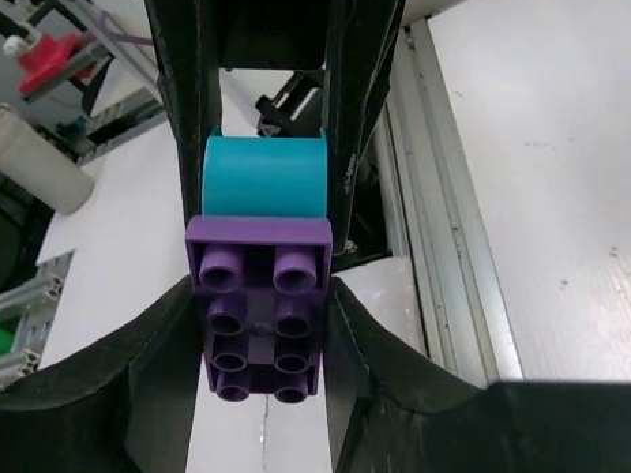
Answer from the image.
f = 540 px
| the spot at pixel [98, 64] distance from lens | 153.7 cm |
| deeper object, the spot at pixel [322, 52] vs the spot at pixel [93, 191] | the spot at pixel [93, 191] |
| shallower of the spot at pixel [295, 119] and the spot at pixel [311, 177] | the spot at pixel [311, 177] |
